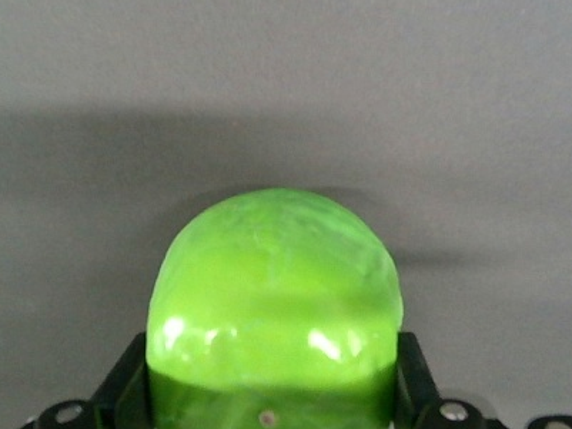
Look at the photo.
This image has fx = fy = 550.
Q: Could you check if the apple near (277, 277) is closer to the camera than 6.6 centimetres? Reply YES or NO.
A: NO
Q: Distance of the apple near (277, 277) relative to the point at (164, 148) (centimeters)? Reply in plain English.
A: Roughly 7.1 centimetres in a straight line.
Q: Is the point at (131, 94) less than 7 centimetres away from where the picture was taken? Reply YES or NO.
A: NO
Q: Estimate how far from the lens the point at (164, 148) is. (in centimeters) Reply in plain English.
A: Maybe 17.9 centimetres.
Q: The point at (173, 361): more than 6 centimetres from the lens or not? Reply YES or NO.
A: YES
